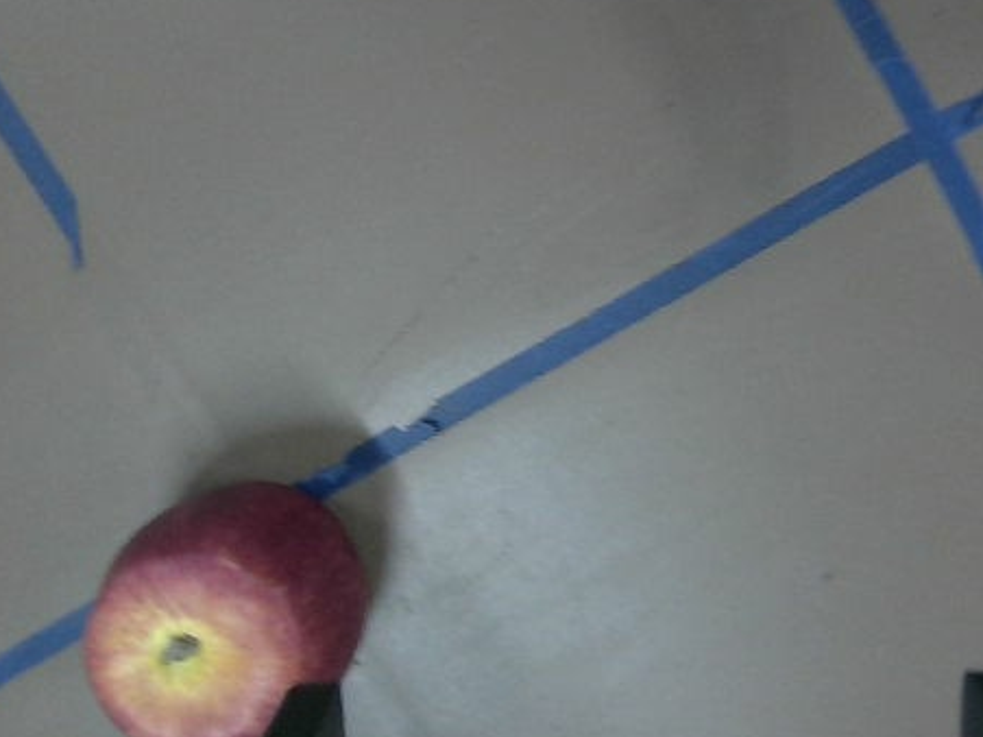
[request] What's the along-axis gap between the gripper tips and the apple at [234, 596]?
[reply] 119 millimeters
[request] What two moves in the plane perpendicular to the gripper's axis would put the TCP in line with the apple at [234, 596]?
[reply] Left: 106 millimeters; down: 29 millimeters
